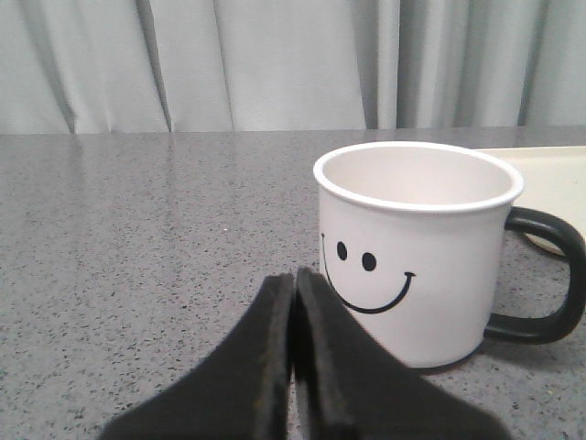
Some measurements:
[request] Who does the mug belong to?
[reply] The photo doesn't show that
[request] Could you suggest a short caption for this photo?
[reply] Smiley mug on a speckled surface
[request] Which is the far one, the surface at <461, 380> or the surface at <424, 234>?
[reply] The surface at <461, 380>.
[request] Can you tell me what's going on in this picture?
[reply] A white mug with a black handle and a smiley face sits on a grey speckled surface, with a dark pointed shape in the foreground, a cream-coloured object behind the mug and pale curtain-like folds in the background.
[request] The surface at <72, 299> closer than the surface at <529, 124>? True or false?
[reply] true
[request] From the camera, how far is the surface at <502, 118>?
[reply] The depth is 641 mm.
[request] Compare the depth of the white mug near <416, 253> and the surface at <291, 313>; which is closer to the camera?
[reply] The surface at <291, 313>, by the look of it.
